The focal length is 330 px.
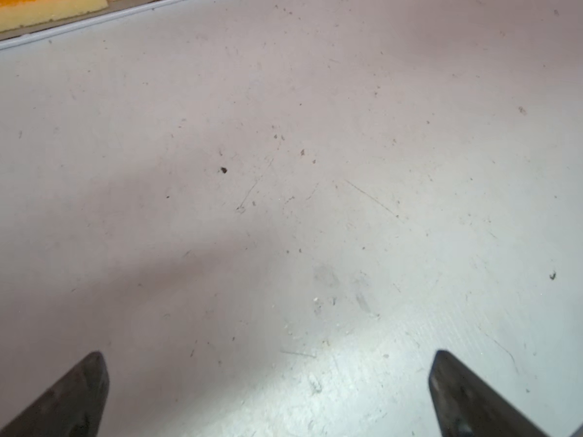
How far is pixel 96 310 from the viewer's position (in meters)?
0.167

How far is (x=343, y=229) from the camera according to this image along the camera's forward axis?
213 mm

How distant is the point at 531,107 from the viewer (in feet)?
0.919

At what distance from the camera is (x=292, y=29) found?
9.10 inches

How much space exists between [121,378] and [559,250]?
0.985ft

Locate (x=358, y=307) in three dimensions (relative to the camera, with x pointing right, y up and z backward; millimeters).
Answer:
(39, -49, -207)

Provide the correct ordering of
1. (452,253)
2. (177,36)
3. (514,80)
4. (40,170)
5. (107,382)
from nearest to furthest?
1. (107,382)
2. (40,170)
3. (177,36)
4. (452,253)
5. (514,80)

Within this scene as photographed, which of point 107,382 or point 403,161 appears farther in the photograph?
point 403,161

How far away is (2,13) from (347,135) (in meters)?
0.212

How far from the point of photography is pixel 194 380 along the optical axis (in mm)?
175

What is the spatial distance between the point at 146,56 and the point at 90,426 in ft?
0.621

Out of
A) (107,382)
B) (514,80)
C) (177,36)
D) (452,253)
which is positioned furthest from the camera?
(514,80)

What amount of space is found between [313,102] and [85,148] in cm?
14.7

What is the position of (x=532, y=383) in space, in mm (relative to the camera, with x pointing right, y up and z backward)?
(152, -96, -231)

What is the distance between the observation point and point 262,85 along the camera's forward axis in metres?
0.216

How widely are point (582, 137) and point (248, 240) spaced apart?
0.965ft

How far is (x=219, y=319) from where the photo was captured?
18.3 centimetres

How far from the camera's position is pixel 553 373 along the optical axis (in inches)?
9.32

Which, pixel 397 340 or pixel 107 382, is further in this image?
pixel 397 340

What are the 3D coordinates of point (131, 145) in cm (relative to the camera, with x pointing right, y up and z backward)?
(-9.5, 4.1, -18.5)

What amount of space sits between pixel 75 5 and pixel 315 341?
0.752 feet

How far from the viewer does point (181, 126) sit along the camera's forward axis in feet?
0.642

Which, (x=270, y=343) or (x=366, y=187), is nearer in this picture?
(x=270, y=343)
